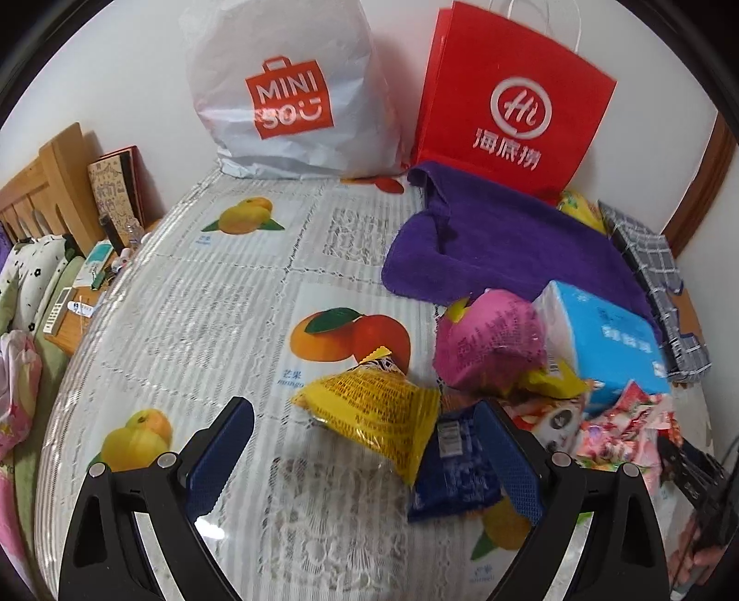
**Is point [300, 95] in excess of 0.5 m from the lens? (yes/no)**
no

**What's the camera's distance to point [151, 191]? A rough figure will do.**
roughly 0.47 m

**What distance separates point [481, 537] from the camera? A rough figure will do.**
roughly 0.12 m

**At what distance from the camera does point [353, 160] appear? A rough figure will do.**
roughly 0.30 m

**What is the distance between the camera and point [263, 174]? A rough figure will do.**
roughly 0.31 m

**Estimate the real-world distance between point [567, 356] and point [263, 174]. A rough figure will do.**
roughly 0.37 m

